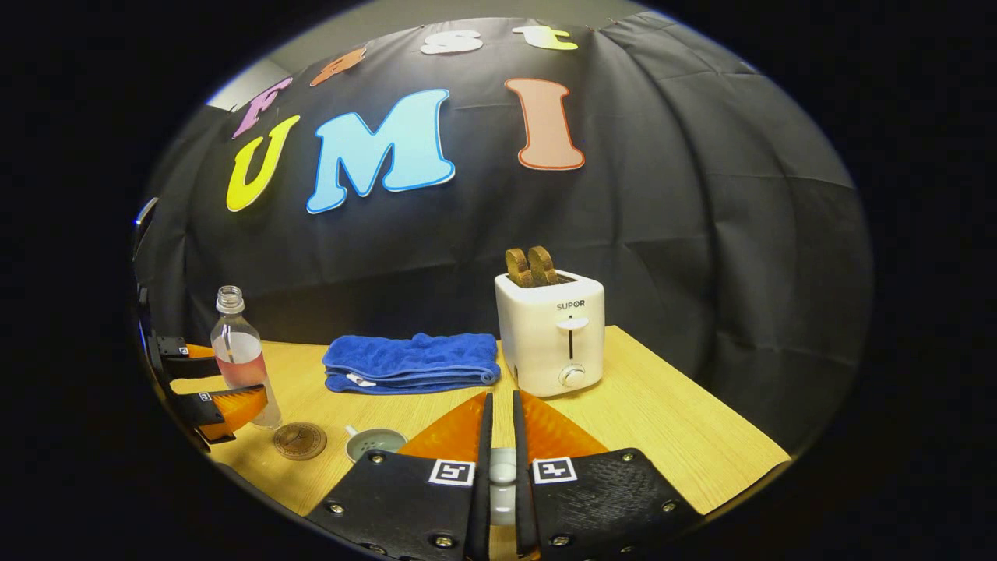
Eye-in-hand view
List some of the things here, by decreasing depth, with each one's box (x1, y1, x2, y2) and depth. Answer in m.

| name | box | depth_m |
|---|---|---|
| colorful letter cutout | [505, 79, 585, 171] | 0.456 |
| colorful letter cutout | [306, 89, 456, 213] | 0.410 |
| blue towel | [322, 333, 500, 394] | 0.376 |
| bread slice | [528, 245, 559, 286] | 0.358 |
| bread slice | [505, 248, 534, 288] | 0.355 |
| white toaster | [495, 270, 605, 397] | 0.277 |

